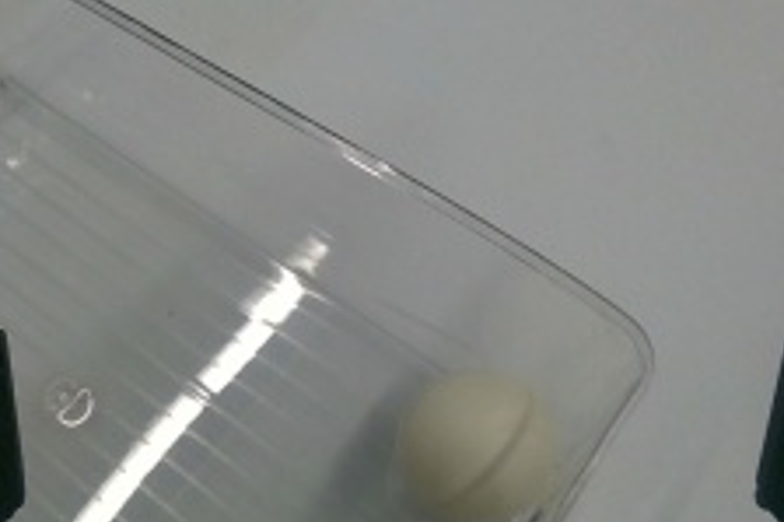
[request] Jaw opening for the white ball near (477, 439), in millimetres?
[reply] 38 mm
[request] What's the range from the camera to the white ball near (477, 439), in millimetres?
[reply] 181 mm
